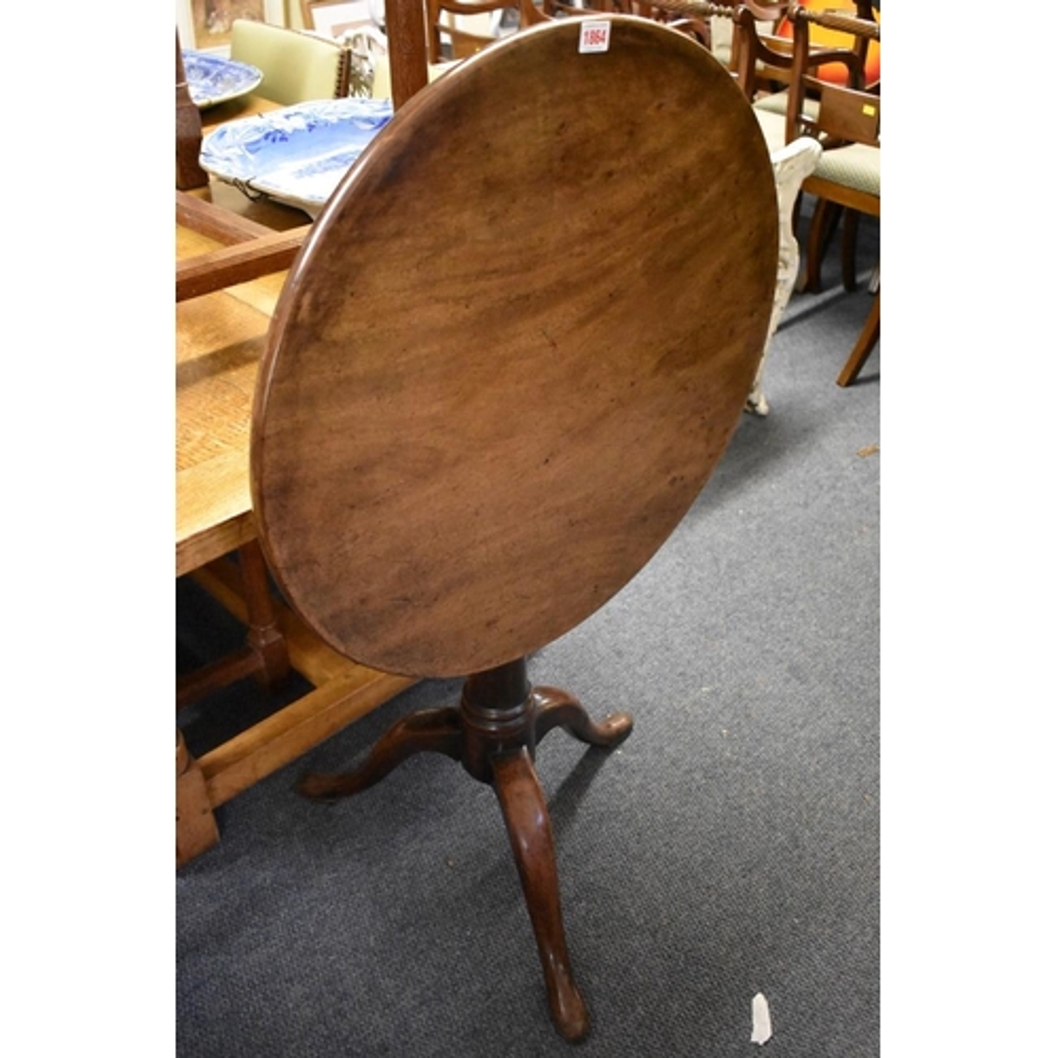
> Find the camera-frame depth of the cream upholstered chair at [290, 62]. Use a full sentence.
From the lens, the cream upholstered chair at [290, 62] is about 4.66 metres away.
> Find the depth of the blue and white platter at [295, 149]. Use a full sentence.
From the lens, the blue and white platter at [295, 149] is about 3.48 metres away.
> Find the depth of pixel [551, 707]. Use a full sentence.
From the lens, pixel [551, 707] is about 3.46 metres away.
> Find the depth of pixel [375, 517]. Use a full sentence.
From the lens, pixel [375, 517] is about 2.45 metres away.
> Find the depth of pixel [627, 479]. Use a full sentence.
From the lens, pixel [627, 479] is about 2.74 metres away.
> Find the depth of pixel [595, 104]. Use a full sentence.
From the lens, pixel [595, 104] is about 2.34 metres away.
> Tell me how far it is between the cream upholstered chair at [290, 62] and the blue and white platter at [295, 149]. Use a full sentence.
The distance from the cream upholstered chair at [290, 62] to the blue and white platter at [295, 149] is 1.30 metres.
